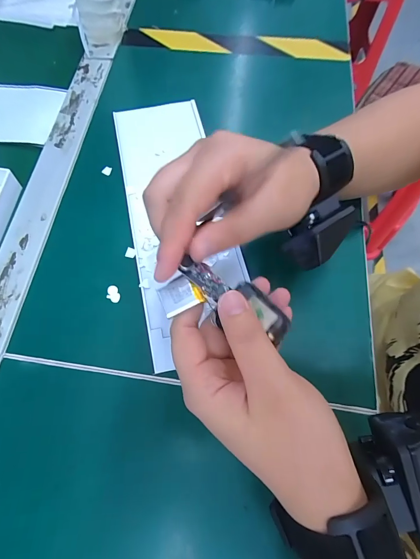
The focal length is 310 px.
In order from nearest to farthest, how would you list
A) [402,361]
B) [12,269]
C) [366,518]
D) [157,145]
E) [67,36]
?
1. [366,518]
2. [12,269]
3. [402,361]
4. [157,145]
5. [67,36]

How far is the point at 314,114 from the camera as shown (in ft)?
1.58

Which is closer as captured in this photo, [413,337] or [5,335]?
[5,335]

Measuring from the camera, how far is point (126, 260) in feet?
0.93

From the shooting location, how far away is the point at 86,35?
15.86 inches

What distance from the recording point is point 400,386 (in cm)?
29.4

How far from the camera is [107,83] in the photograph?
0.38 metres

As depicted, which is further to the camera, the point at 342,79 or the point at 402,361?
the point at 342,79

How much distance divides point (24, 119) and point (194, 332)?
419mm

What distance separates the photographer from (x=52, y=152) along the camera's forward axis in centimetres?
33.3

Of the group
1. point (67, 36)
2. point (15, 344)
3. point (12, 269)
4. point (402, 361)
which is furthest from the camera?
point (67, 36)

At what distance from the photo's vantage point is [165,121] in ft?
1.27

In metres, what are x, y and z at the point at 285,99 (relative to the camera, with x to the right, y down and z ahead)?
(0.097, -0.244, 0.453)

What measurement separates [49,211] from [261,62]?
32.6 centimetres

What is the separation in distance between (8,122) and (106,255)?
0.949ft

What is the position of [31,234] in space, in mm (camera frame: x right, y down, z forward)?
(-177, -43, 288)

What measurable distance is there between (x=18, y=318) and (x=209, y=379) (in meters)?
0.19

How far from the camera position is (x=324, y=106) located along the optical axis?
47.3cm

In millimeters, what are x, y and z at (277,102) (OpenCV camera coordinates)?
(87, -241, 453)

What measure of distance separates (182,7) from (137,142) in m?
0.29

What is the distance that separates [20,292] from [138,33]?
1.298 ft

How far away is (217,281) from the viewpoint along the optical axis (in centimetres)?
17.6
